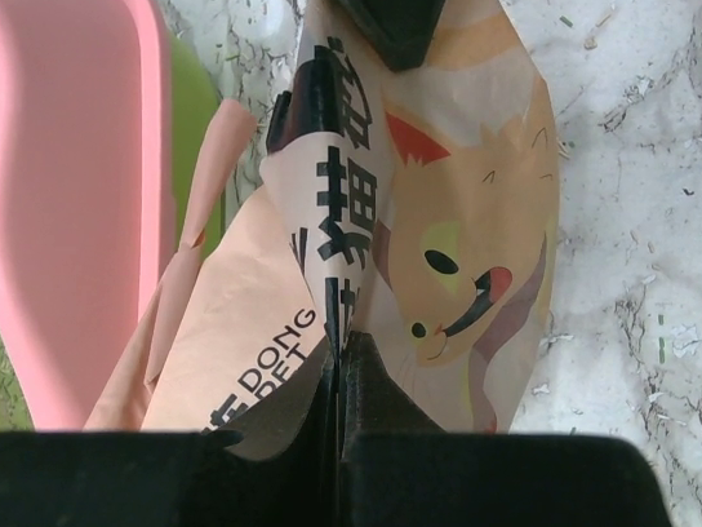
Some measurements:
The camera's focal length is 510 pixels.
- extra depth of the spot at pixel <465, 353> over the spot at pixel <395, 107> (cm): 3.2
- camera-to-spot at pixel <181, 105> distance (cm): 27.1
- the spot at pixel <680, 98> z distance from camera (cm): 22.7
- the spot at pixel <611, 199> distance from lens (cm): 23.8
